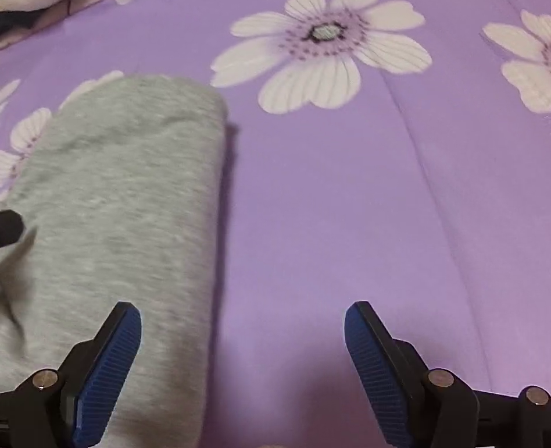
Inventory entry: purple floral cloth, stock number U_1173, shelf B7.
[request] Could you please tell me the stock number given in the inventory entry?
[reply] U_1173
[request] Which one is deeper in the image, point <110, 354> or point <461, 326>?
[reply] point <461, 326>
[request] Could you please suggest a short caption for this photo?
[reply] Grey fabric on purple floral cloth
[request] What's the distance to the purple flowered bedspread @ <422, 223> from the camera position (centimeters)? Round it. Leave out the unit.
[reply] 20
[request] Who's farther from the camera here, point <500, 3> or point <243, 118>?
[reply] point <500, 3>
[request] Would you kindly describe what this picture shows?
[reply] A piece of grey fabric lies on a purple cloth printed with large pale flowers, with dark gripper fingers visible at the bottom edge.
